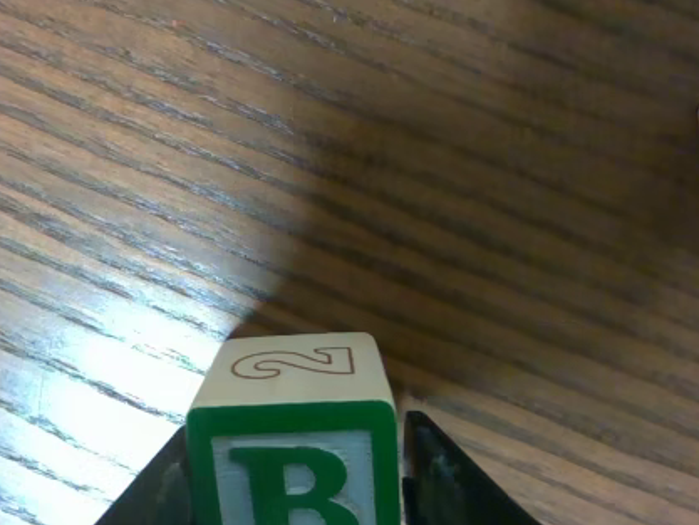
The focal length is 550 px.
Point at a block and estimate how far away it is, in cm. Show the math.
Position in the image: (290, 425)
Edges: (189, 459), (397, 450)
Apparent span = sqrt((397 - 189)**2 + (459 - 450)**2) = 208 px
Actual span ~ 3.0 cm
Distance = focal length * actual span / apparent span = 550 * 3.0 / 208 = 7.9 cm
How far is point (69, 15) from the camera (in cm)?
9.7
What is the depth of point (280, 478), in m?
0.078
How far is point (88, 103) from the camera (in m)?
0.100
